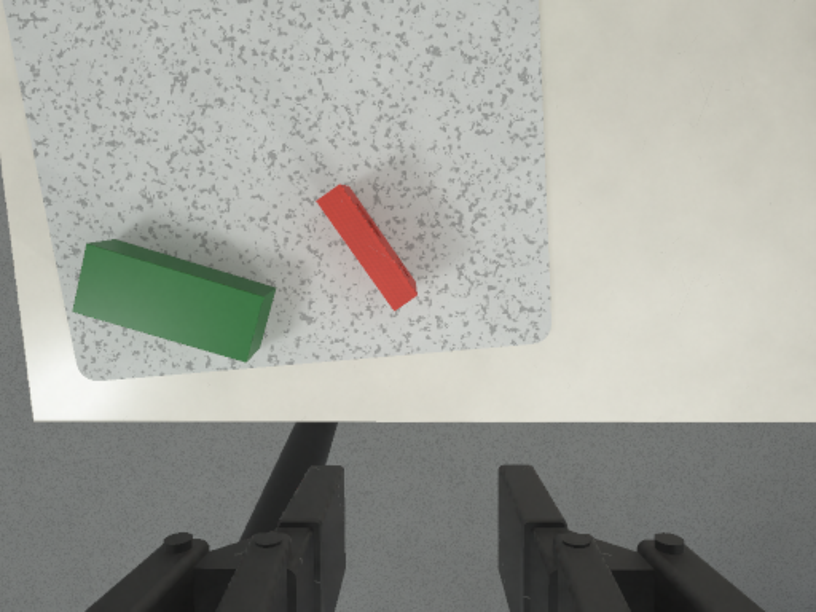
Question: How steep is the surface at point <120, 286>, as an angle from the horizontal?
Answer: approximately 0 deg

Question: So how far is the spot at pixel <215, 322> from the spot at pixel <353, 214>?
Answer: approximately 0.135m

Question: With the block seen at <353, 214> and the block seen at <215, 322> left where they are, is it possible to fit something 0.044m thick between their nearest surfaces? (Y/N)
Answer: Y

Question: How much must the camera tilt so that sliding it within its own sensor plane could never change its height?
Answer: approximately 11 deg

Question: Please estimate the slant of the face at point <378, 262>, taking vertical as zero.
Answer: approximately 90 deg

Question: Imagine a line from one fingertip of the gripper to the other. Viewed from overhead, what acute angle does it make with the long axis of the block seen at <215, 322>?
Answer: approximately 18 deg

